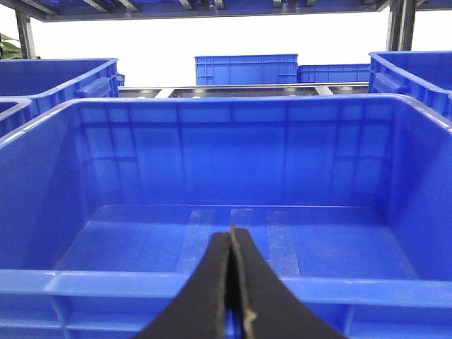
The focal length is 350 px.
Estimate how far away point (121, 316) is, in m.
0.187
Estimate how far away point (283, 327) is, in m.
0.064
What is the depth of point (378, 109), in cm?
43.0
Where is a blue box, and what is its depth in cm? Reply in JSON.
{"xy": [51, 78], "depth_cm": 78.3}
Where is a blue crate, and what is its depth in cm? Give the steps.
Location: (234, 70)
Opposite edges: (196, 71), (296, 68)
Span in pixels = √((296 - 196)² + (71 - 68)²) = 100 px
Actual span ≈ 42.1 cm
Distance = focal length × actual span / span in pixels = 350 × 42.1 / 100 = 147.3 cm
